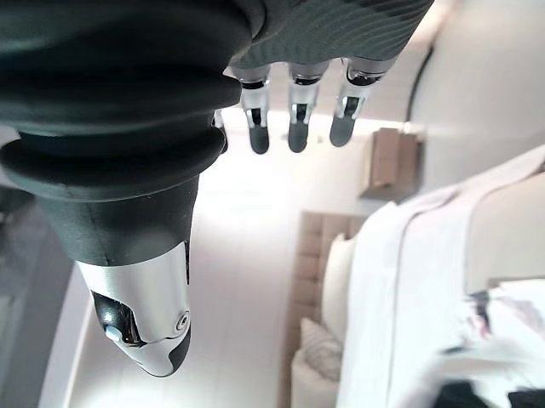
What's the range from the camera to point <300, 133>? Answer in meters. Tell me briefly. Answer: Approximately 0.175 m.
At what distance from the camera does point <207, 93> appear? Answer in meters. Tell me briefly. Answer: 0.055 m from the camera.
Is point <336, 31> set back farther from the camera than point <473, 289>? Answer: no
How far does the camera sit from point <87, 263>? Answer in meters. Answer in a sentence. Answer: That's 0.061 m.
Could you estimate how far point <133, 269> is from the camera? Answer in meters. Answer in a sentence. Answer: Point <133, 269> sits about 0.062 m away.
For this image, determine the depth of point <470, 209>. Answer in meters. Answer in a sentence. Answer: It's roughly 0.666 m from the lens.
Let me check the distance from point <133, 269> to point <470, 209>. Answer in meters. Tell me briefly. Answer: Approximately 0.812 m.
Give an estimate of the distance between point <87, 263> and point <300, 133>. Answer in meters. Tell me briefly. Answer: Close to 0.146 m.
